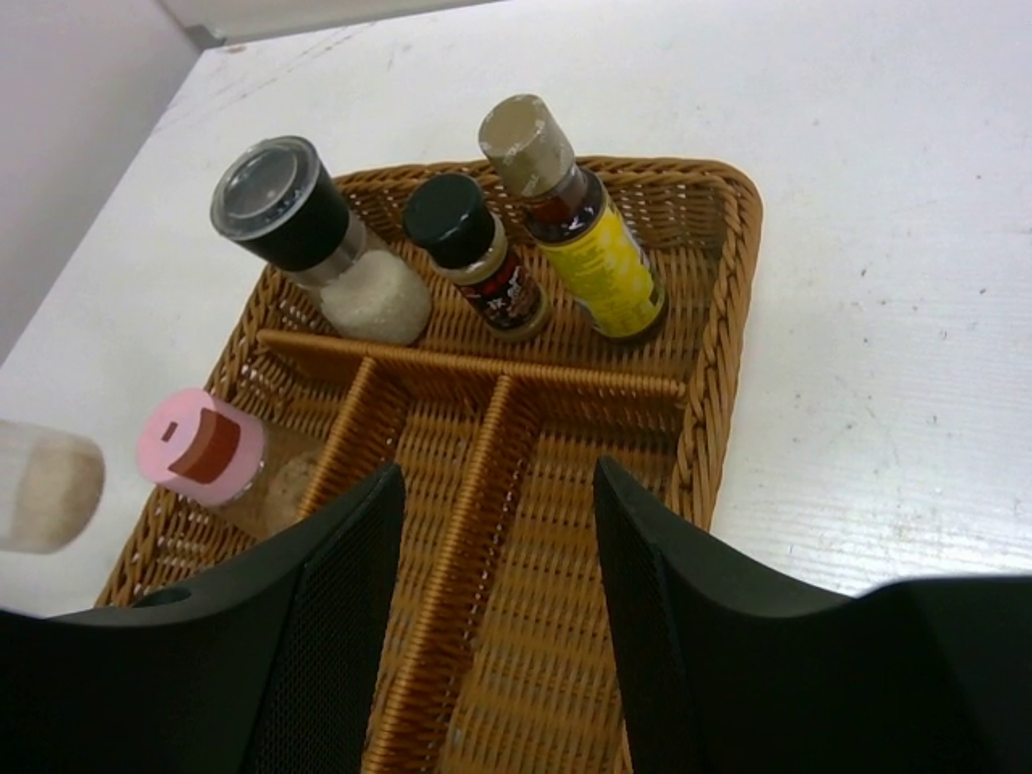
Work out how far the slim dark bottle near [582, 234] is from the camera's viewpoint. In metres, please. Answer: The depth is 0.261 m.
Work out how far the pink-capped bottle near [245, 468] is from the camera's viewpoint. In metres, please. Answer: The depth is 0.292 m.
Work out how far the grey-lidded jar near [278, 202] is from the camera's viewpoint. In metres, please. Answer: The depth is 0.297 m.
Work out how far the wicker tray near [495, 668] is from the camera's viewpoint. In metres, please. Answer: The depth is 0.298 m.
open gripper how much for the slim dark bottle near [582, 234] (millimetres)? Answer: Around 34 mm, I'd say.
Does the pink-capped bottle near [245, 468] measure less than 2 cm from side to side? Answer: no
